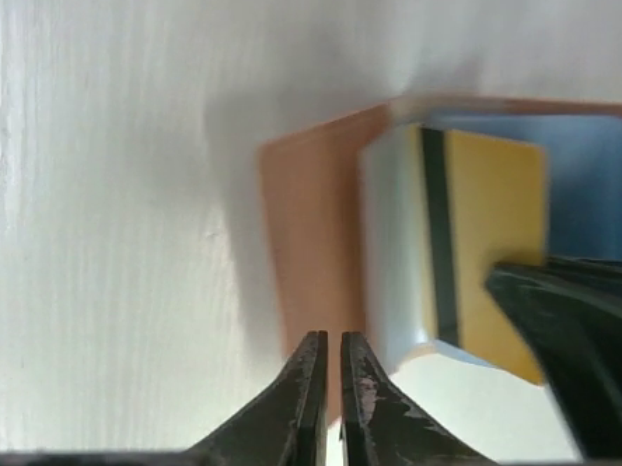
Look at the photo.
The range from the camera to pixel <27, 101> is 16.8 centimeters.
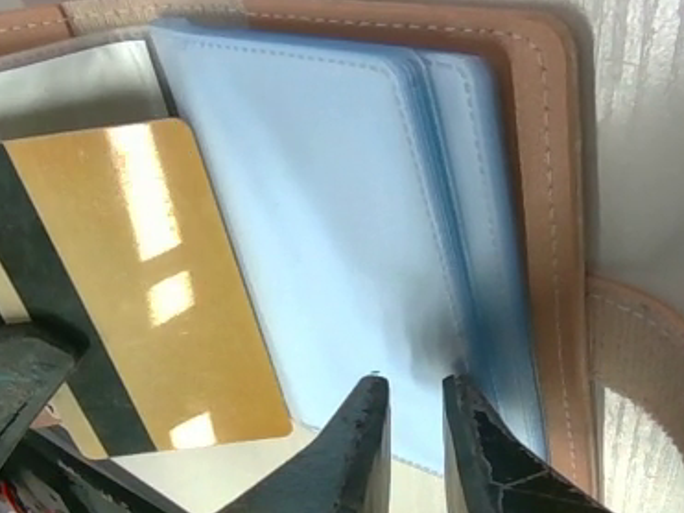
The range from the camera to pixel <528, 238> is 11.6 centimeters.
